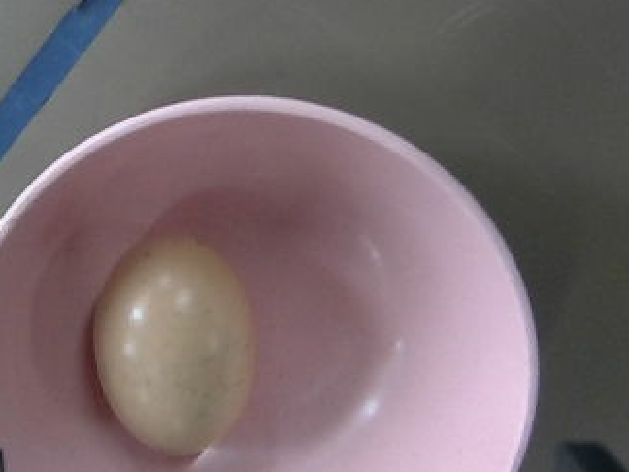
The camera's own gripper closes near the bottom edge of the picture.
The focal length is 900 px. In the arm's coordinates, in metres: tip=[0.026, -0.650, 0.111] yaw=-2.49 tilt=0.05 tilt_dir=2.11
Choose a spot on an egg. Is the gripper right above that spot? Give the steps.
Egg: pixel (173, 342)
Where the gripper would land: (250, 305)
Gap right in the picture ≈ -0.021 m
Gap up in the picture ≈ -0.006 m
Picture right, in the arm's axes = (cos(yaw), sin(yaw)) = (cos(-2.49), sin(-2.49)) = (-0.795, -0.606)
Picture up, in the arm's axes = (-sin(yaw), cos(yaw)) = (0.606, -0.795)
Move = gap right × picture right + gap up × picture up = -0.021 × (-0.795, -0.606) + (-0.006) × (0.606, -0.795) = (0.013, 0.017) m
Target = tip + move = (0.026, -0.650) + (0.013, 0.017) = (0.039, -0.633) m
Distance to move = √(0.013² + 0.017²) = 0.021 m
Lined up (within 0.02 m)? 0.021 ≥ 0.02, so no
